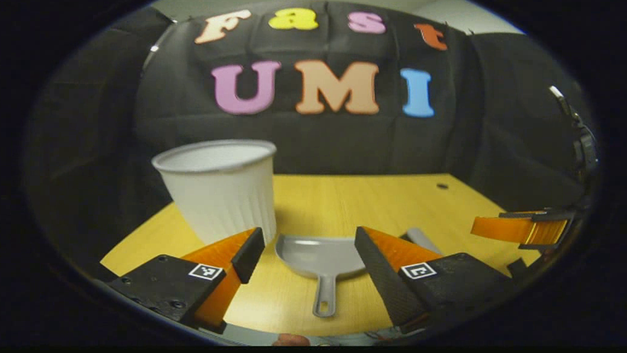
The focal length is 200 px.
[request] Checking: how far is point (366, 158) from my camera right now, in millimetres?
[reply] 680
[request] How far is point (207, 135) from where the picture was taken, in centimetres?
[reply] 65.9
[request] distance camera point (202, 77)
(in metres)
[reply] 0.572
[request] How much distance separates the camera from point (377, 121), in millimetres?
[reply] 628
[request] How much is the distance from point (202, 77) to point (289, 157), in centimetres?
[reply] 52.0
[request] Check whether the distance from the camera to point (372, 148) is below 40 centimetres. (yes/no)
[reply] no
